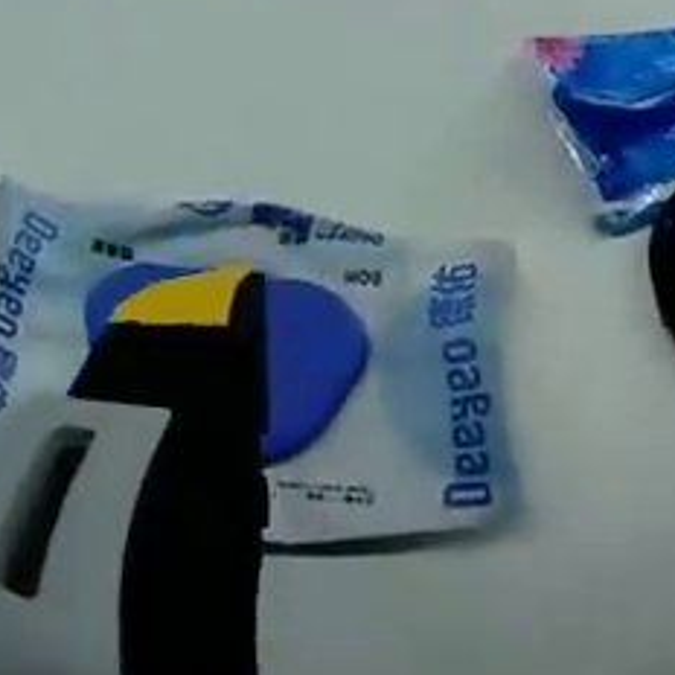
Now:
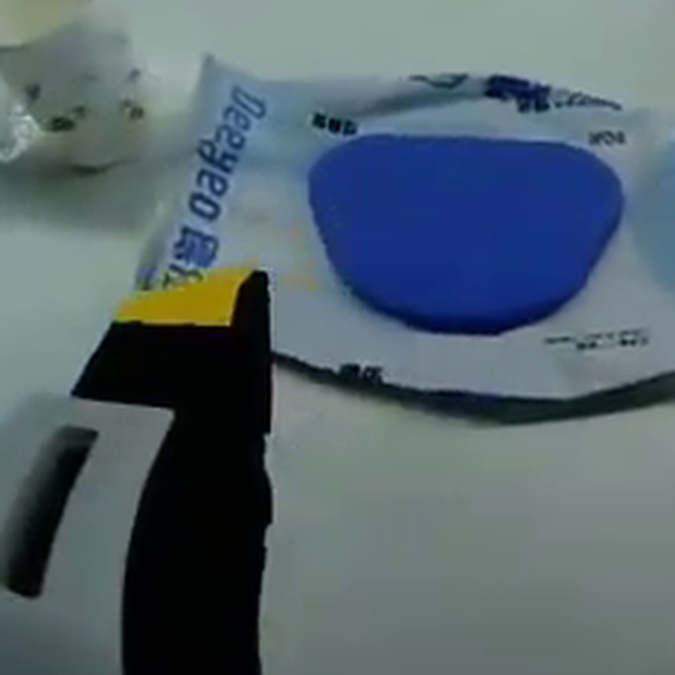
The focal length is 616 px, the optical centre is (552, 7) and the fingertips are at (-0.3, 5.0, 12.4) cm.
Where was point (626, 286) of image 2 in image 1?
[363, 439]
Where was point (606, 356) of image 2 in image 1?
[333, 509]
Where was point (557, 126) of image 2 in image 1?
[314, 261]
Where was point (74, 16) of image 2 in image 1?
out of view
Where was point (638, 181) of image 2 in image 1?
[387, 329]
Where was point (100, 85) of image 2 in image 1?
out of view
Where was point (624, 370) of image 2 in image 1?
[349, 526]
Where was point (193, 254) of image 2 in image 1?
out of view
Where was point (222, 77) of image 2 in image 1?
[15, 201]
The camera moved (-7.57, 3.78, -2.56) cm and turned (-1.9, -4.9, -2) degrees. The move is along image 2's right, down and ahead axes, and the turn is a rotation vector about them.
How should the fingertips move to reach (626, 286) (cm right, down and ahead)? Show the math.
Match in image 1: (363, 439)
Lens distortion: too large to triangulate
Depth: about 18.7 cm
Right of the camera: about 2.5 cm
Down from the camera: about 9.2 cm
Offset = (right, down, depth) - fingertips = (2.5, 9.2, 18.7) - (-0.3, 5.0, 12.4) = (2.8, 4.2, 6.3) cm
Between the fingers? no
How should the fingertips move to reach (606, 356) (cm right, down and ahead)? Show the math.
Match in image 1: (333, 509)
Lens distortion: too large to triangulate
Depth: about 16.6 cm
Right of the camera: about 1.7 cm
Down from the camera: about 10.7 cm
Offset = (right, down, depth) - fingertips = (1.7, 10.7, 16.6) - (-0.3, 5.0, 12.4) = (2.0, 5.7, 4.2) cm
Between the fingers? no
